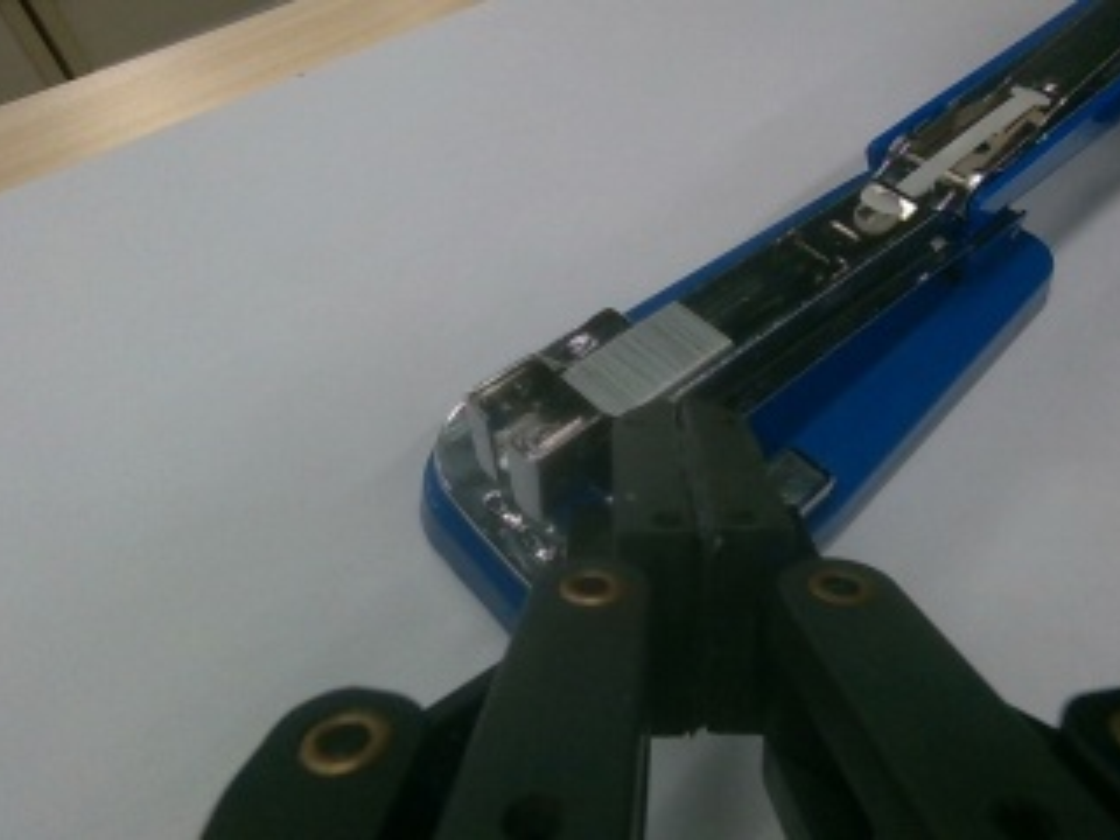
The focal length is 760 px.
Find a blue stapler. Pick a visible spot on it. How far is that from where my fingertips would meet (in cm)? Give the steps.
Where the fingertips would meet: at (663, 471), depth: about 11.4 cm
Blue stapler: at (838, 323), depth: about 12.7 cm
Ahead = object depth - fingertip depth = 12.7 - 11.4 = 1.3 cm
Right of the fingertips: about 3.0 cm
Down from the fingertips: about -2.4 cm
Total distance = sqrt(ahead^2 + right^2 + down^2) = sqrt(1.3^2 + 3.0^2 + (-2.4)^2) = 4.1 cm
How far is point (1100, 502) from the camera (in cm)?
13.2
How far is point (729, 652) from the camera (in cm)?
7.5
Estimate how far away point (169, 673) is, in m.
0.117
